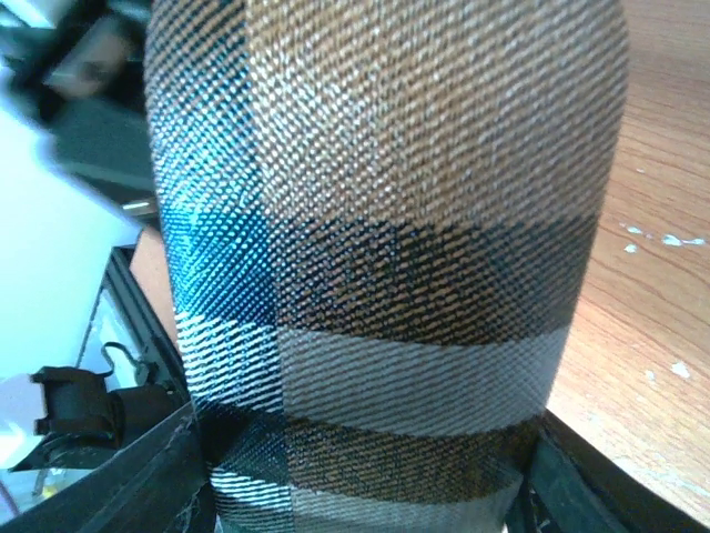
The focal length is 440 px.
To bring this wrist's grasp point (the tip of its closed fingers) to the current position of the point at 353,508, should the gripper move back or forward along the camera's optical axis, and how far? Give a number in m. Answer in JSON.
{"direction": "back", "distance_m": 0.025}

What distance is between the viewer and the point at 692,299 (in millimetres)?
195

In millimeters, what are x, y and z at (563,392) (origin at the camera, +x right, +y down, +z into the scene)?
(110, 68, 228)

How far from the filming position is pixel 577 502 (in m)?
0.060

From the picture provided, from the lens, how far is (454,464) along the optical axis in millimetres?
65

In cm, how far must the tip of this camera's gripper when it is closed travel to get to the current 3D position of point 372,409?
3.6

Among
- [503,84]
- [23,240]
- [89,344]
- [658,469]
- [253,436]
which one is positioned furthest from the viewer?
[89,344]

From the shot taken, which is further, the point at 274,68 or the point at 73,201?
the point at 73,201

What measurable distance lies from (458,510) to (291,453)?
2.9cm

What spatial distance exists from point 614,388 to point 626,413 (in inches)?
0.49

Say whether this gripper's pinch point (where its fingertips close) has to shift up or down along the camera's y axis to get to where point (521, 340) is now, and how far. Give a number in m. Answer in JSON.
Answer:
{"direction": "up", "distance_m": 0.022}

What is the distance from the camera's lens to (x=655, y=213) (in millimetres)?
207

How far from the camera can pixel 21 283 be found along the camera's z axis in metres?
0.611

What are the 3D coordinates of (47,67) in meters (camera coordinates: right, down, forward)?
(-0.085, -0.055, 0.119)

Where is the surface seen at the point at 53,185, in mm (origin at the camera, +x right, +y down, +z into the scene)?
(-401, -104, 572)

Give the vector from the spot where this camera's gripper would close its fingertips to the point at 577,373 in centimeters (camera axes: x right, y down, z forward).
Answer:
(11.4, 2.4, 12.8)

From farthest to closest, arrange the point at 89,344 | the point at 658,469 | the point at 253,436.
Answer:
the point at 89,344 > the point at 658,469 > the point at 253,436

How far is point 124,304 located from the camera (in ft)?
2.034

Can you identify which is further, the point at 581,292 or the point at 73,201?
the point at 73,201

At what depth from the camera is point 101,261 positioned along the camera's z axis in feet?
2.178

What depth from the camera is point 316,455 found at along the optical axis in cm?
6.7

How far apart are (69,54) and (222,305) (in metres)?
0.106

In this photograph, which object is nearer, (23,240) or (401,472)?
(401,472)

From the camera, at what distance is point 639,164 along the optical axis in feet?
0.699

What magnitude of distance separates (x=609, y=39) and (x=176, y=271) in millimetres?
62
